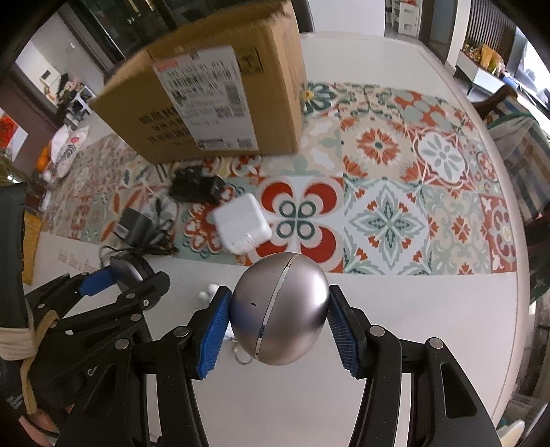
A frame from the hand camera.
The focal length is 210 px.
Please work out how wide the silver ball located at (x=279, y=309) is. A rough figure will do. 5 cm
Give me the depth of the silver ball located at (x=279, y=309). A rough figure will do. 9 cm
